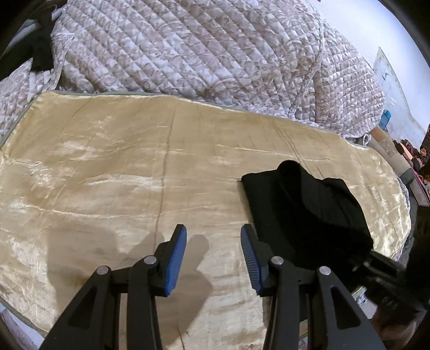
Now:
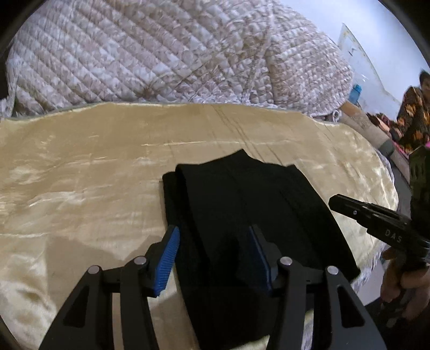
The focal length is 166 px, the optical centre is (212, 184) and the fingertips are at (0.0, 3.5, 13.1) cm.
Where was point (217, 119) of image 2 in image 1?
[273, 131]
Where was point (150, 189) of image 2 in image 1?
[231, 187]
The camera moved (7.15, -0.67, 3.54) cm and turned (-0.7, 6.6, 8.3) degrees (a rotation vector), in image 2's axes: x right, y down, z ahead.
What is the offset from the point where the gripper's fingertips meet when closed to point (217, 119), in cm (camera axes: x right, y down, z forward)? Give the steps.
Same point in image 1: (273, 131)
Lens distortion: too large to triangulate
Depth by eye ≈ 33.0 cm
Right of the camera ≈ 1.1 cm
Down from the camera ≈ -13.7 cm
From the fingertips = (right, down, depth) - fingertips = (1.1, -13.7, 33.0) - (0.0, 3.5, 13.1) = (1.1, -17.2, 19.9) cm
Between the fingers? no
